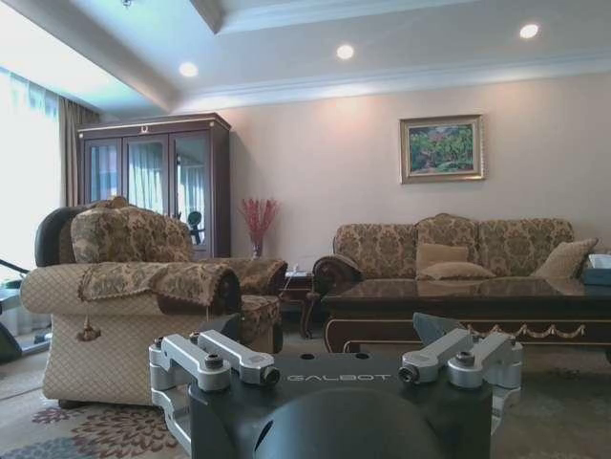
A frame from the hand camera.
1. What is the depth value of pixel (x=364, y=57)?
(1) 3.58 metres (2) 7.12 metres (3) 1.80 metres (4) 14.16 metres
1
2. What is the depth value of pixel (x=580, y=216)?
(1) 3.47 metres (2) 1.95 metres (3) 6.15 metres (4) 10.91 metres
1
3. What is the depth value of pixel (x=575, y=403)?
(1) 2.52 metres (2) 1.69 metres (3) 3.77 metres
2
